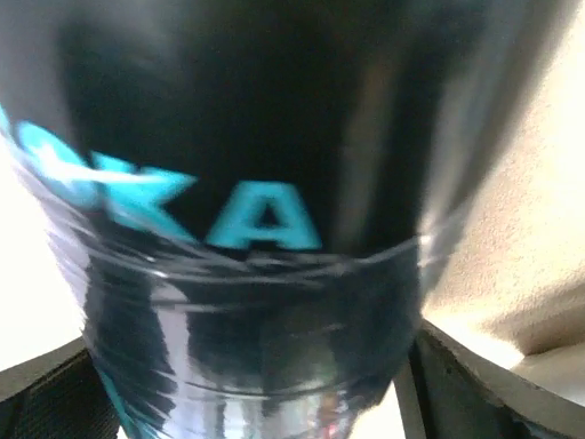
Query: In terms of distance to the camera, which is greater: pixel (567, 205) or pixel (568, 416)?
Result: pixel (567, 205)
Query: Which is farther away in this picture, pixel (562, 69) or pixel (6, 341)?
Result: pixel (6, 341)
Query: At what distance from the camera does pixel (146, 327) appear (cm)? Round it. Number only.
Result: 8
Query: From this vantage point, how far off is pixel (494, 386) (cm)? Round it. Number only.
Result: 9
